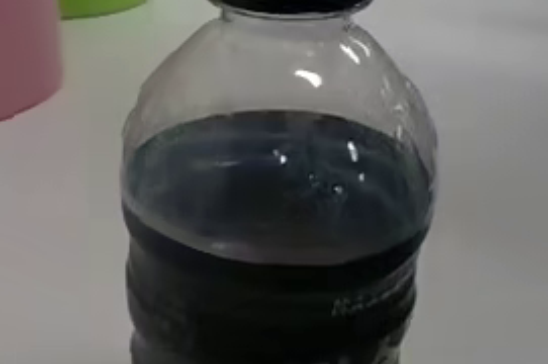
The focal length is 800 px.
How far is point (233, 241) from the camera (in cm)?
15.2
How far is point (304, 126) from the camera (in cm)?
14.9
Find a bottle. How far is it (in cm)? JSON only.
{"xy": [278, 203], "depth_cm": 14.9}
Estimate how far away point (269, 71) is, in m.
0.149
